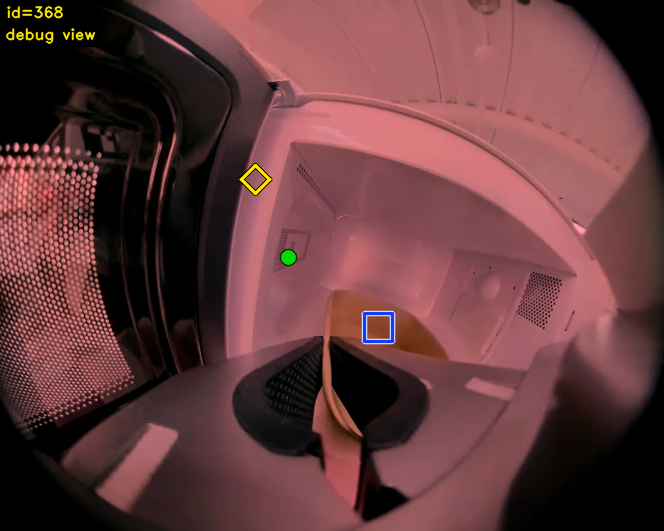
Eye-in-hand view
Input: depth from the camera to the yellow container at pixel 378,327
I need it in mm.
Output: 185
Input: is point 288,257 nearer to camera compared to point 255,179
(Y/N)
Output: N
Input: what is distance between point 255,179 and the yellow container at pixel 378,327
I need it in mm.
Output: 197
